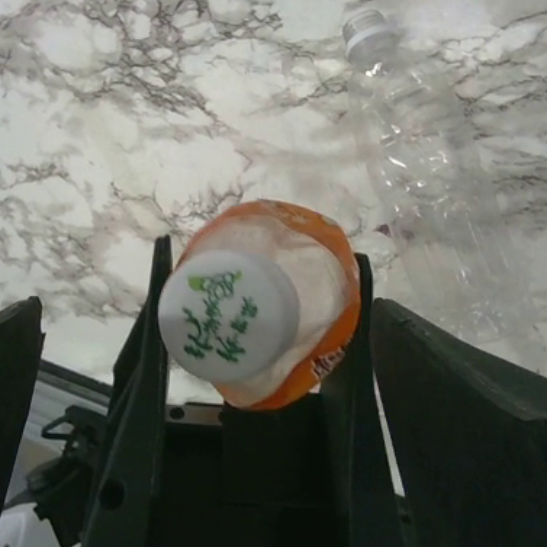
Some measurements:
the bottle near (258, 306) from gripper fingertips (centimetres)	3
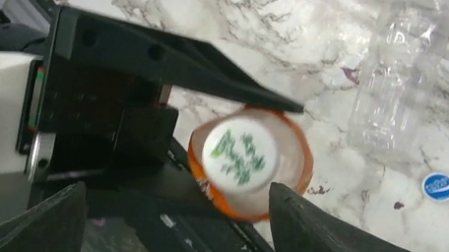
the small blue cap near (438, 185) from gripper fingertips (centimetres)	33
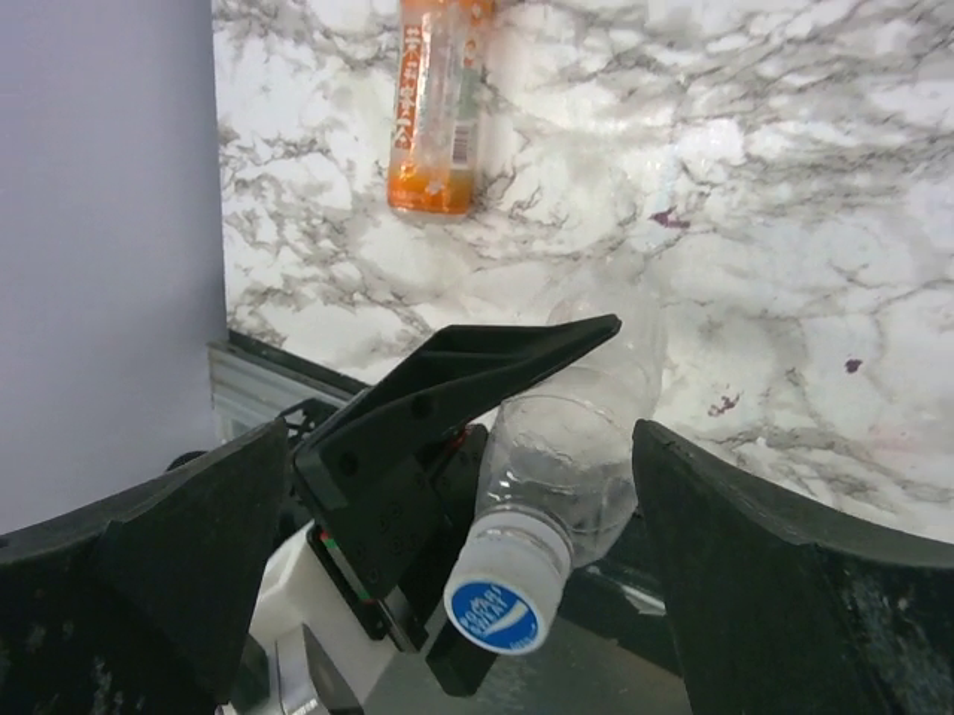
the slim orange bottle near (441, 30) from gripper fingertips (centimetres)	35
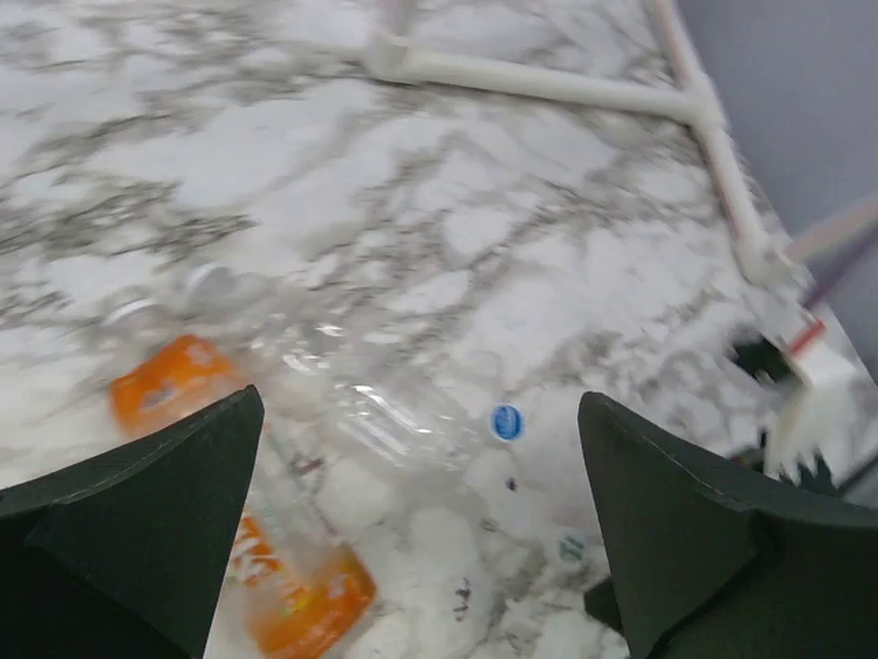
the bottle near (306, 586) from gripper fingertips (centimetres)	16
